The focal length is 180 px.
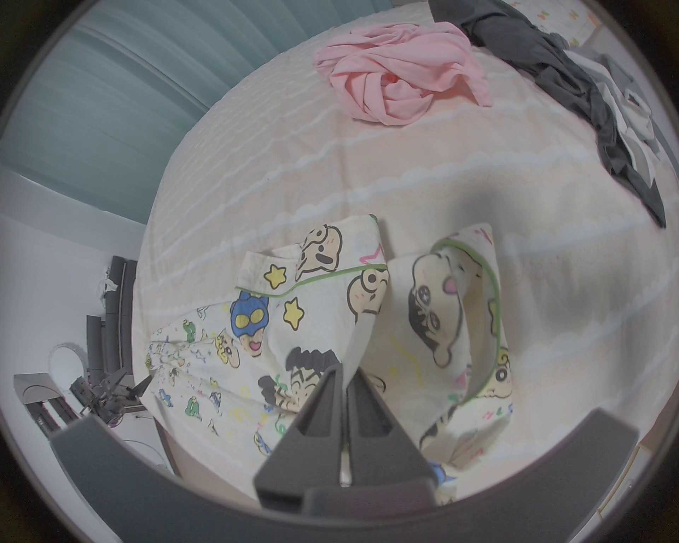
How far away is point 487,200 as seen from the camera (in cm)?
11.1

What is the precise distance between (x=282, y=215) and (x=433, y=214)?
0.491 feet

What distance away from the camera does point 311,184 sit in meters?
0.184

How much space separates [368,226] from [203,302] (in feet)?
0.845

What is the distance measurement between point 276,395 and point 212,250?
0.760ft

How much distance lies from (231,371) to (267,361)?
65 millimetres

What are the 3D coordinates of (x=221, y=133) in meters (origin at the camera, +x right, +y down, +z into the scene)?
(-0.340, -0.402, 0.393)

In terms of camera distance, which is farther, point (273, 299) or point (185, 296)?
point (185, 296)

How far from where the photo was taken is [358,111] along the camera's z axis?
0.502 ft

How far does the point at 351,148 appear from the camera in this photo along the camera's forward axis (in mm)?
173

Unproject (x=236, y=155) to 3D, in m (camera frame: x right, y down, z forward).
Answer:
(-0.203, -0.231, 0.294)

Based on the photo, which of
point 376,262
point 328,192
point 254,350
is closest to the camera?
point 376,262

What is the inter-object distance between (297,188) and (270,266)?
9.2 centimetres

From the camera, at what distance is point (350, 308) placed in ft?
0.365

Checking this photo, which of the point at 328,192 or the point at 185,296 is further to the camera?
the point at 185,296

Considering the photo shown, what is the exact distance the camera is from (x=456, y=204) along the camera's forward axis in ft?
0.398

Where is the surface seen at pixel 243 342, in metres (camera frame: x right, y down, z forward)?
(-0.085, 0.062, 0.146)

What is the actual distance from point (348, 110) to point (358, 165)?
77mm

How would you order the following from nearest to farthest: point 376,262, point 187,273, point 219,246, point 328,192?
point 376,262 → point 328,192 → point 219,246 → point 187,273

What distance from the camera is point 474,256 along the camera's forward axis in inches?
3.00

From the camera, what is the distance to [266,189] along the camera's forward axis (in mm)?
216

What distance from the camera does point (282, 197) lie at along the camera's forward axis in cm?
19.8

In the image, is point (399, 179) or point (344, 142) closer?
point (399, 179)
